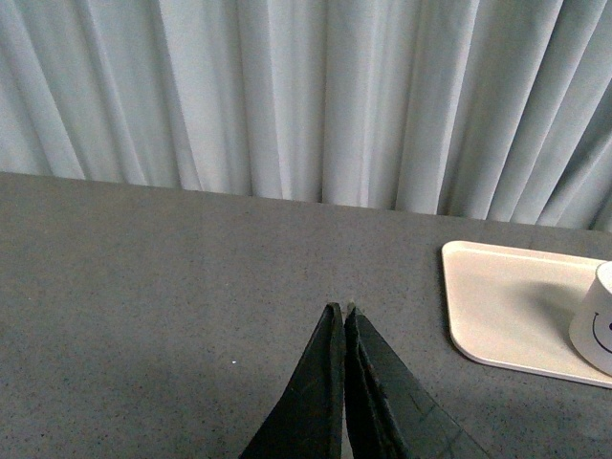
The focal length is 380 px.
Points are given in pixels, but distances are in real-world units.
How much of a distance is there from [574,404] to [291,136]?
0.518 m

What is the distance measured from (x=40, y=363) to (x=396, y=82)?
0.580 meters

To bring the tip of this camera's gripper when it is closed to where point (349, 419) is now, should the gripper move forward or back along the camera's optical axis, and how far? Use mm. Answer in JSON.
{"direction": "back", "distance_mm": 18}

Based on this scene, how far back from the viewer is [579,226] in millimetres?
654

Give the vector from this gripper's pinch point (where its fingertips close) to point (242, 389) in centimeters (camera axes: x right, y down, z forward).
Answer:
(-6.7, 12.2, 25.0)

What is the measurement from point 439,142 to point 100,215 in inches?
22.25

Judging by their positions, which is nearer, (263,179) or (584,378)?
(584,378)

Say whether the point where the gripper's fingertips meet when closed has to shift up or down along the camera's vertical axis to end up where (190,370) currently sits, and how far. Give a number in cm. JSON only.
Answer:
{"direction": "down", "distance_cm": 11.0}

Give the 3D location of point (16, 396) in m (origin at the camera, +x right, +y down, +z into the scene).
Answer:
(-0.260, 0.145, 0.341)

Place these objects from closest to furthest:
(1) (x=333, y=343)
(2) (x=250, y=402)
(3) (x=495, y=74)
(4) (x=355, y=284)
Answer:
(1) (x=333, y=343) < (2) (x=250, y=402) < (4) (x=355, y=284) < (3) (x=495, y=74)

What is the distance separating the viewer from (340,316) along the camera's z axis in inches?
3.61

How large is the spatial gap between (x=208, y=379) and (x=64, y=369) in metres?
0.143

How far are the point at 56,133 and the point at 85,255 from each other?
0.983 ft

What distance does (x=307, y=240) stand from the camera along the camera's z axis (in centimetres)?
58.9

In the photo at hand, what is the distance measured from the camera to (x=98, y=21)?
0.558 m

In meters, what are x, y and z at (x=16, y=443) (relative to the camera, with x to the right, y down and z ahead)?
(-0.232, 0.167, 0.305)

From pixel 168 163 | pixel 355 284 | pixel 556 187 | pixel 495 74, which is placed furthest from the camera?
pixel 168 163

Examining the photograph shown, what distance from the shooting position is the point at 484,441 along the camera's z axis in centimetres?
31.4

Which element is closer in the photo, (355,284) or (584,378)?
(584,378)

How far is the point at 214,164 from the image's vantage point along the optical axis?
69.8cm

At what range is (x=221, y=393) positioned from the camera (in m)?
0.348

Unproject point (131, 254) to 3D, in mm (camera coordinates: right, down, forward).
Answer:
(-249, 28, 544)

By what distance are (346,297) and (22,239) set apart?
49.6 centimetres

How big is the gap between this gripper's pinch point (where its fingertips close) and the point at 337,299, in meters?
0.371

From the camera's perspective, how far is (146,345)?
1.301 ft

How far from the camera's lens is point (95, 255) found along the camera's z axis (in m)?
0.539
